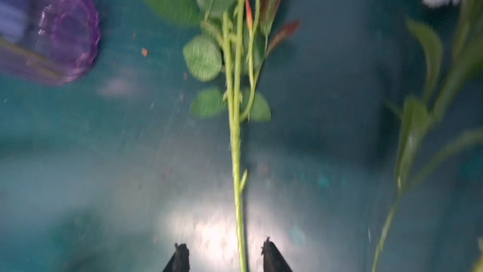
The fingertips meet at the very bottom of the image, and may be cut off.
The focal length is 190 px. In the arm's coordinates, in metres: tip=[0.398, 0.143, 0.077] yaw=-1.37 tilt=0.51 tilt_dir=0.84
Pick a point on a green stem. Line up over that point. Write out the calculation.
Green stem: pixel (399, 193)
Going straight down, the gripper lands at: (248, 209)
Offset right in the picture ≈ 0.102 m
Offset up in the picture ≈ 0.023 m
Picture right, in the arm's axes = (cos(yaw), sin(yaw)) = (cos(-1.37), sin(-1.37)) = (0.199, -0.980)
Picture up, in the arm's axes = (-sin(yaw), cos(yaw)) = (0.980, 0.199)
Move = offset right × picture right + offset up × picture up = 0.102 × (0.199, -0.980) + 0.023 × (0.980, 0.199) = (0.043, -0.095) m
Target = tip + move = (0.398, 0.143) + (0.043, -0.095) = (0.441, 0.048) m
Length of the move = √(0.043² + (-0.095)²) = 0.104 m
Already lined up (within 0.02 m)? 0.104 ≥ 0.02, so no
